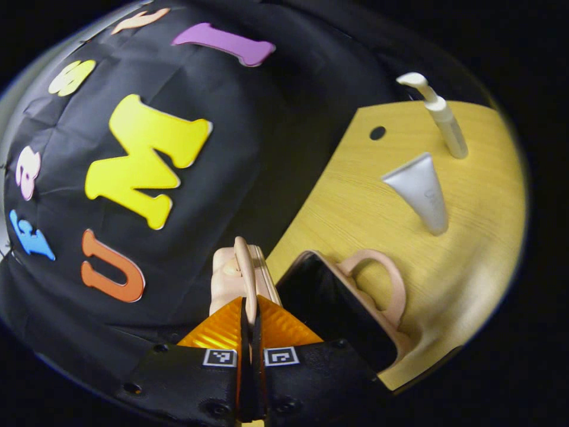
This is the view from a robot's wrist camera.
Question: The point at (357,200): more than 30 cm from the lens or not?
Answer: yep

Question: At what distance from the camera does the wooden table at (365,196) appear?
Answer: It's 38.0 cm away.

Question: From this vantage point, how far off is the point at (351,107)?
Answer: Estimated at 48.1 cm.

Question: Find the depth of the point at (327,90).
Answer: Approximately 43.6 cm.

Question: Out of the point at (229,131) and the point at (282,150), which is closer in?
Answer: That would be the point at (229,131).

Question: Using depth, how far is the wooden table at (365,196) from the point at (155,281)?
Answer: 64.5 cm or so.

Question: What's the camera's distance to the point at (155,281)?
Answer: That's 44.9 cm.

